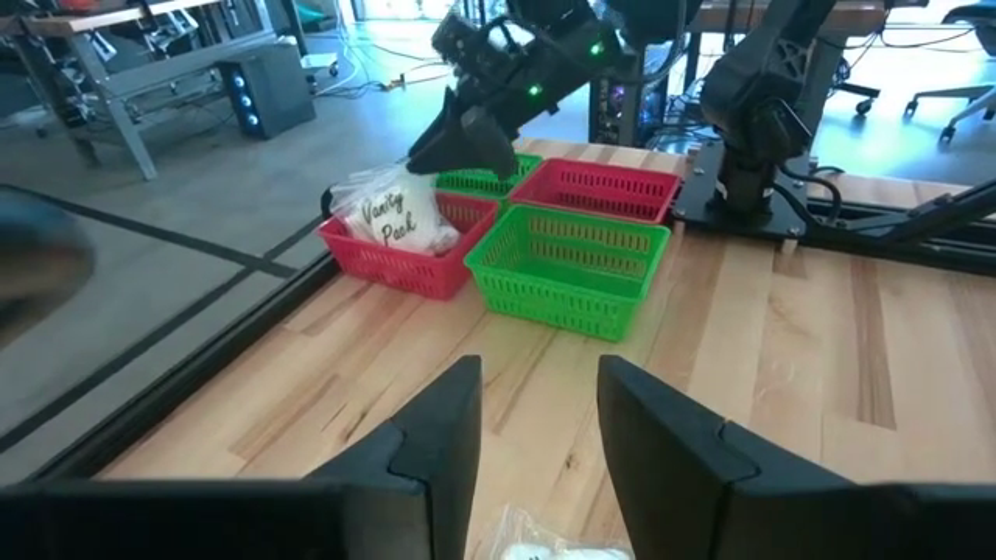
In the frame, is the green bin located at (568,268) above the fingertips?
yes

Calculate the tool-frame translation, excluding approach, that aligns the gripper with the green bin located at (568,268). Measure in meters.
right by 0.056 meters, down by 0.101 meters

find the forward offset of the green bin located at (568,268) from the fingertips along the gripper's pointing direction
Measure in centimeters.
~38.4 centimeters

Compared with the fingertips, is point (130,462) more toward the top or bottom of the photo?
bottom

